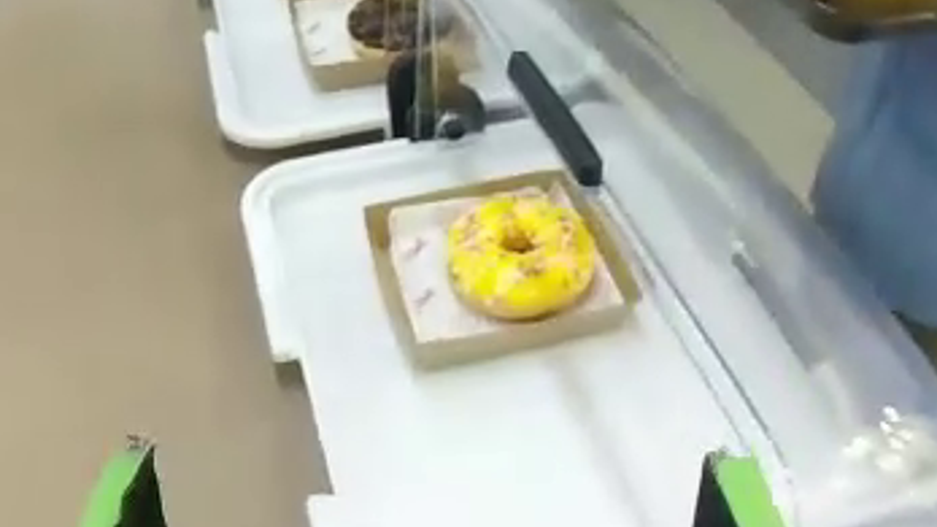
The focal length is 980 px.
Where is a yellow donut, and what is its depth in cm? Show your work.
Pixel: (519, 247)
Edges: (449, 258), (595, 258)
Size in pixels = 595 − 449 = 146 px
Physical size ≈ 9.0 cm
Distance = focal length × physical size ÷ size in pixels = 980 × 9.0 ÷ 146 = 60.4 cm
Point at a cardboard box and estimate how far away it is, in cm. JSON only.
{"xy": [579, 322], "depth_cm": 57.3}
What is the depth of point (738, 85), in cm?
230.6
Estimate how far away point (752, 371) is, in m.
0.336
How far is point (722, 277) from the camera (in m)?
0.367
